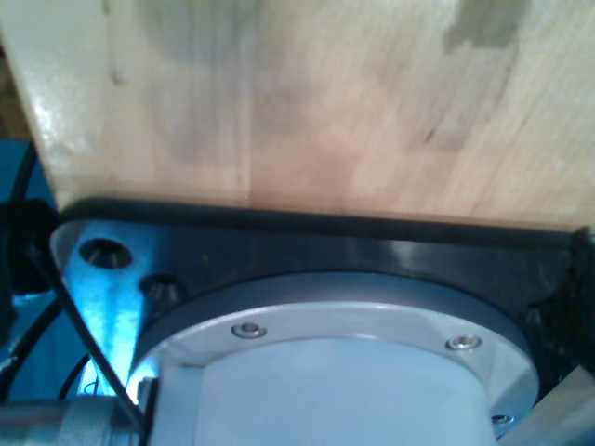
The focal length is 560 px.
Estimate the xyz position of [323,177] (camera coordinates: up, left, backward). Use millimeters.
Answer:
(10, -6, -118)

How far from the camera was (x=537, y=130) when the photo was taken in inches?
4.24

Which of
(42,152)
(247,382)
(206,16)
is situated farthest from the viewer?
(247,382)

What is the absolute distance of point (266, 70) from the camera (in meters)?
0.10

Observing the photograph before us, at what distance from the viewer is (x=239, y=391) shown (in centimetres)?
13.3

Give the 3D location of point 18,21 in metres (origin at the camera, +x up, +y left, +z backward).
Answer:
(0.033, 0.044, -0.091)

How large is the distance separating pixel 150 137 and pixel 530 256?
0.09 metres

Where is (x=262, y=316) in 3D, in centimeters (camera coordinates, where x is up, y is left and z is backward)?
(-2.1, 0.8, -13.3)

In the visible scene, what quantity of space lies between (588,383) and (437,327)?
9.4 cm

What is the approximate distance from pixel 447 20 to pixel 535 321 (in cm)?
9.6

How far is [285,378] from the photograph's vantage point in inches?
5.15

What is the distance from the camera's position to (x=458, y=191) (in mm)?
121

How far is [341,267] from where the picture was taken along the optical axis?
131mm

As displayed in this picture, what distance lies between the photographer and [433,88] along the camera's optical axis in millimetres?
100

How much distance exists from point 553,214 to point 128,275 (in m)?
0.10

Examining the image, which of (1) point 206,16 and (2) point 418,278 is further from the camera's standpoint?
(2) point 418,278

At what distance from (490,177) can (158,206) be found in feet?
0.23

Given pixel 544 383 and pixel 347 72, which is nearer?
pixel 347 72

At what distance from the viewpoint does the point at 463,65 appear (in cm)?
9.7

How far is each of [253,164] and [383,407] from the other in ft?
0.20

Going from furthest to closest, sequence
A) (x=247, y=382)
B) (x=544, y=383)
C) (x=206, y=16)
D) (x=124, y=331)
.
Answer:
(x=544, y=383) > (x=124, y=331) > (x=247, y=382) > (x=206, y=16)

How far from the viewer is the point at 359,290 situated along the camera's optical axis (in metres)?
0.13

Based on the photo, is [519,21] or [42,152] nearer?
[519,21]
